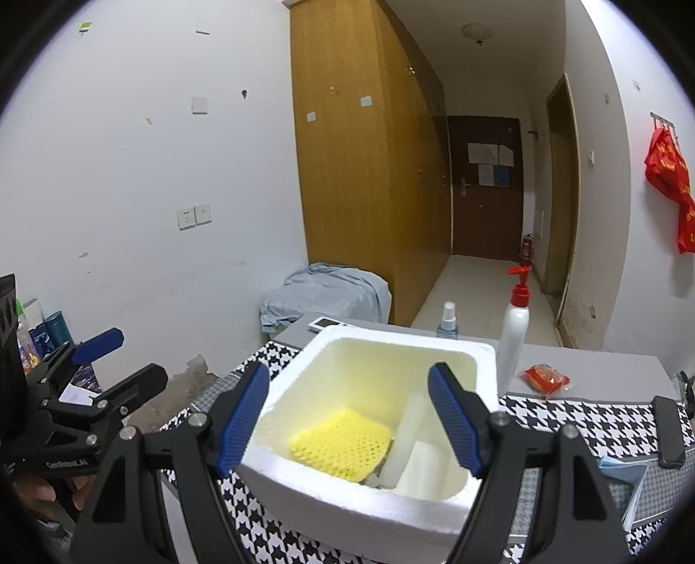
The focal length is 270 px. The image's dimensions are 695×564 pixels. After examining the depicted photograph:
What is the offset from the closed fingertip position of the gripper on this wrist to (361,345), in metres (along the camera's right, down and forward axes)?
(0.012, 0.012, 0.128)

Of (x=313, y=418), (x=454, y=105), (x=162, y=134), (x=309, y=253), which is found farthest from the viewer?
(x=454, y=105)

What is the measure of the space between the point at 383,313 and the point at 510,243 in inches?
110.66

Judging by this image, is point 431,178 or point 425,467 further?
point 431,178

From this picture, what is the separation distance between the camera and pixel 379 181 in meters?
1.309

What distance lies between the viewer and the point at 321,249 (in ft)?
5.460

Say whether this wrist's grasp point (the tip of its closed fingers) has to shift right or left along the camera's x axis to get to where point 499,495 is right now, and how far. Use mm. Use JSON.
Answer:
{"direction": "right", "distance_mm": 38}

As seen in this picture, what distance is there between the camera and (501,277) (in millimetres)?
2743

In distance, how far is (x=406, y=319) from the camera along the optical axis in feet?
6.114

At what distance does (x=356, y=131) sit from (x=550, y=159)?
210.3 cm

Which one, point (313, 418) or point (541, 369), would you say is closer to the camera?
point (313, 418)

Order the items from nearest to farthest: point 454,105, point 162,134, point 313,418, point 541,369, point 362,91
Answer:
point 313,418, point 541,369, point 162,134, point 362,91, point 454,105

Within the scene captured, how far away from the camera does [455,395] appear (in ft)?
0.294

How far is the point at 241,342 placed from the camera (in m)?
1.312

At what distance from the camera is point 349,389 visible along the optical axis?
0.277 metres

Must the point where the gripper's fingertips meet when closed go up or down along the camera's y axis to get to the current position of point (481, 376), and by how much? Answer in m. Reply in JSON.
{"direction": "down", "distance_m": 0.027}

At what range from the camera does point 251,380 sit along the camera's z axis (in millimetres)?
99

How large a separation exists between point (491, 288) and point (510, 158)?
1.891 meters

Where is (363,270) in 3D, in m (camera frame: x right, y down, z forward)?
(0.090, -0.143, 1.526)

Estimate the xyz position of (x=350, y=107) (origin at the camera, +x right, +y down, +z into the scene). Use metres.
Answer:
(0.014, -1.031, 1.195)

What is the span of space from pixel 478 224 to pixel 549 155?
61.22 inches

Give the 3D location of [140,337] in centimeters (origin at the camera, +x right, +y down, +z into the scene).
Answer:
(-82.6, 16.7, 81.3)

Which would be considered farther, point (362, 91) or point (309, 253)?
point (309, 253)

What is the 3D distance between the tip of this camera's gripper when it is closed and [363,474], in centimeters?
12.9

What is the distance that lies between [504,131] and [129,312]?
4126 millimetres

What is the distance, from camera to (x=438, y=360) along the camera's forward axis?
22.9 centimetres

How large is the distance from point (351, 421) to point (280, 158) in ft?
4.840
